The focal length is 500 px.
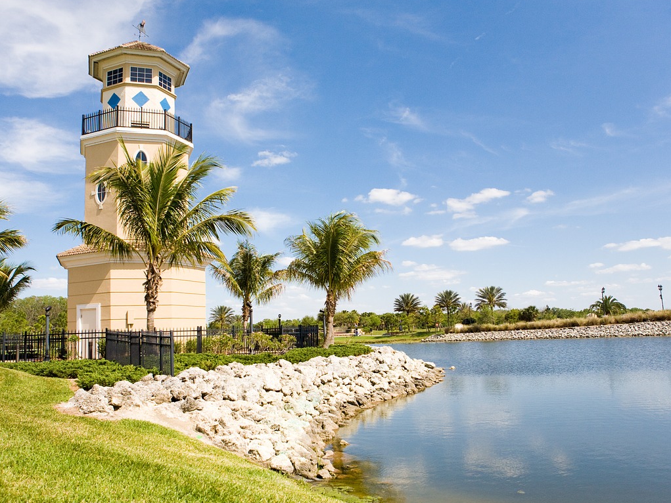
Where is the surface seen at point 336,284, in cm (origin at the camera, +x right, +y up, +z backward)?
(4, -166, -2533)

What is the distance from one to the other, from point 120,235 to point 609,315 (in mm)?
62946

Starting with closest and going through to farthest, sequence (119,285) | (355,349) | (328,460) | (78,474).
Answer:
1. (78,474)
2. (328,460)
3. (119,285)
4. (355,349)

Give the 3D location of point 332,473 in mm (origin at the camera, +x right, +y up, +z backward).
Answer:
(-57, -4202, -9361)

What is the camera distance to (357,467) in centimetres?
993

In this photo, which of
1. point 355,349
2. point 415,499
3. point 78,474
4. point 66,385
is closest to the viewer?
point 78,474

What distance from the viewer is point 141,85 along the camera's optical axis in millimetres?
21748

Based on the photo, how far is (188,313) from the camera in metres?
21.4

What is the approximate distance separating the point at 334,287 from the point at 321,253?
1.89 m

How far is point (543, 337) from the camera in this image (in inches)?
2256

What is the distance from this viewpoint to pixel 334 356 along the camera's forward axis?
69.9ft

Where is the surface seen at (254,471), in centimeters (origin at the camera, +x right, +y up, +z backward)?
(-120, -325, -726)

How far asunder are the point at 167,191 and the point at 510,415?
12.7m

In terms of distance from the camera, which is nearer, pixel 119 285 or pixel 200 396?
pixel 200 396

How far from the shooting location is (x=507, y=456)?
1058cm

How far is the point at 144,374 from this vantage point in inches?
520

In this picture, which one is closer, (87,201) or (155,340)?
(155,340)

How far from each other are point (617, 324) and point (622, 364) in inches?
1374

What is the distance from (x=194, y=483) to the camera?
17.8ft

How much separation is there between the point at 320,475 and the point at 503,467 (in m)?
3.66

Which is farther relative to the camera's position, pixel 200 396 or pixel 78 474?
pixel 200 396

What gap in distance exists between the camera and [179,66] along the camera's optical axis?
22937 millimetres

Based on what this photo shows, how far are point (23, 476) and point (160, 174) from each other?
12181 mm
